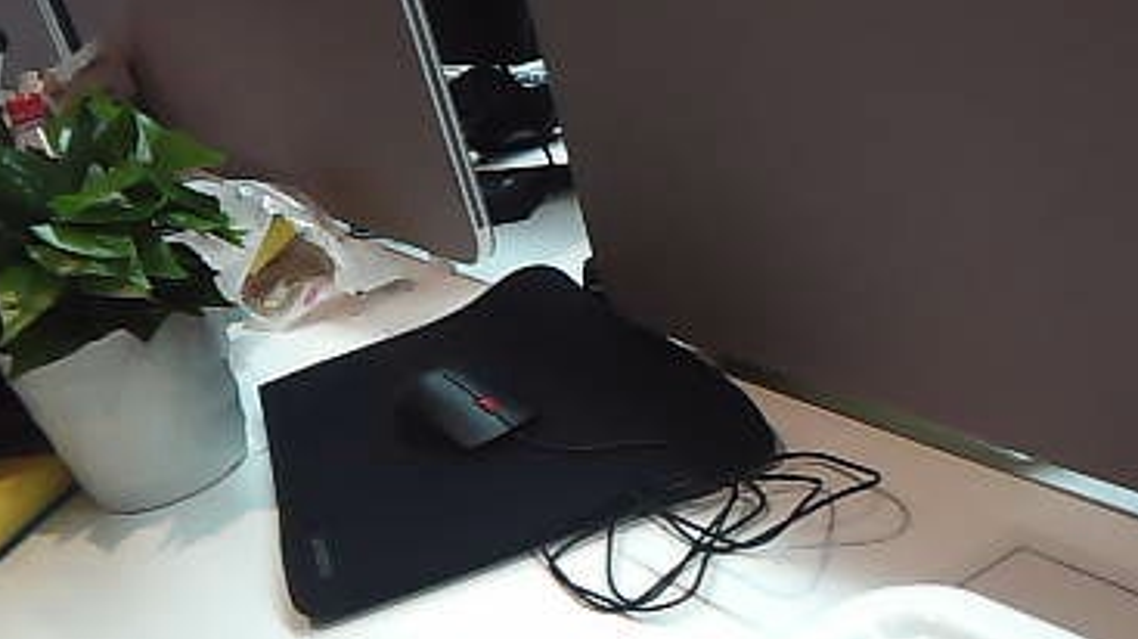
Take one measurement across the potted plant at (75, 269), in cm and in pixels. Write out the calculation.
Real size ~ 18.0 cm
Edges: (6, 370), (173, 130)
Size in the image = sqrt((173 - 6)**2 + (370 - 130)**2) = 292 px
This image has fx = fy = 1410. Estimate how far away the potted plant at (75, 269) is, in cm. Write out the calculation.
Distance = focal length * real size / size in the image = 1410 * 18.0 / 292 = 86.9 cm
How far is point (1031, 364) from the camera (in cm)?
65.6
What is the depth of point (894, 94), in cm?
64.8
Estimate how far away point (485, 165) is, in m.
1.43
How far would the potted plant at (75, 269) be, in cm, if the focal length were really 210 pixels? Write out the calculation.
Distance = focal length * real size / size in the image = 210 * 18.0 / 292 = 12.9 cm
